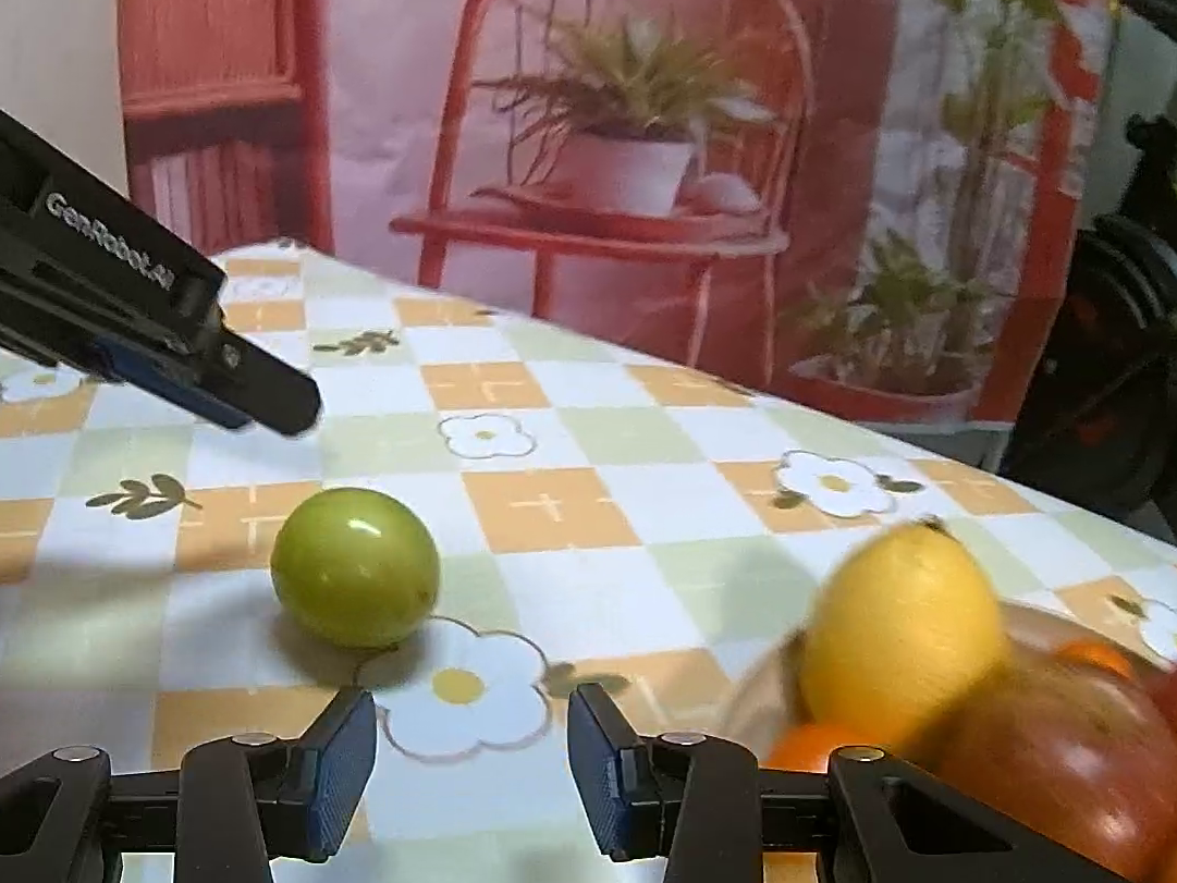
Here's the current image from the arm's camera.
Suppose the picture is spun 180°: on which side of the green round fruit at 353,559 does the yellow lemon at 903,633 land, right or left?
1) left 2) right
1
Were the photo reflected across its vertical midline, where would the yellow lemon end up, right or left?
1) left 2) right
1
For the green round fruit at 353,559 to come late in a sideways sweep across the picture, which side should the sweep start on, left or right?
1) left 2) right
2
